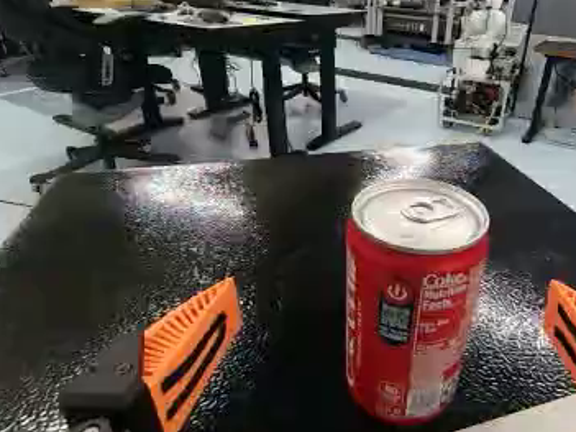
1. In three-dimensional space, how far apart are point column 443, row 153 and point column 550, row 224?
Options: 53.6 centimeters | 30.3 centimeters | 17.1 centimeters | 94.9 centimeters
17.1 centimeters
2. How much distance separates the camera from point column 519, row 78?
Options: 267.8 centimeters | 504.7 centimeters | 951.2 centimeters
267.8 centimeters
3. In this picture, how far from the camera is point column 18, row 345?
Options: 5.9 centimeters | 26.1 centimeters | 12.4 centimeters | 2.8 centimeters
26.1 centimeters
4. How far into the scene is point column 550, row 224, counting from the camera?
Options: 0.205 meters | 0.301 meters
0.301 meters
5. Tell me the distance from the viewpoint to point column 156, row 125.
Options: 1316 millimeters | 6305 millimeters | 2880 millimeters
2880 millimeters
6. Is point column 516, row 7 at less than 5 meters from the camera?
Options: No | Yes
Yes
